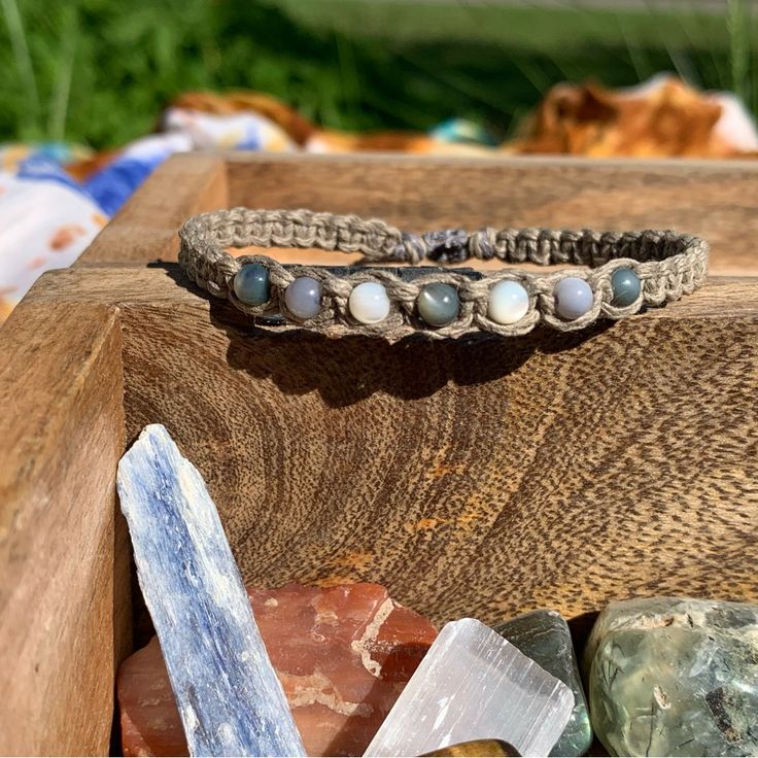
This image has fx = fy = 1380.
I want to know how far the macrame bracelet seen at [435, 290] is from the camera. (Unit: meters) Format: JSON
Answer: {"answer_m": 0.172}
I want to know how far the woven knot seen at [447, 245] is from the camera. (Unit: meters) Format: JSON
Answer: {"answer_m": 0.223}
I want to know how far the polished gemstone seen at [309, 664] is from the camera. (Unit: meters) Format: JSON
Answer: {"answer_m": 0.183}
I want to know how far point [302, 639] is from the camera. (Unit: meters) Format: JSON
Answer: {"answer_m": 0.186}
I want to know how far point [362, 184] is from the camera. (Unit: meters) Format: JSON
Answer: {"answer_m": 0.268}
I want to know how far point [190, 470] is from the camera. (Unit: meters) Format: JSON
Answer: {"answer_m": 0.180}
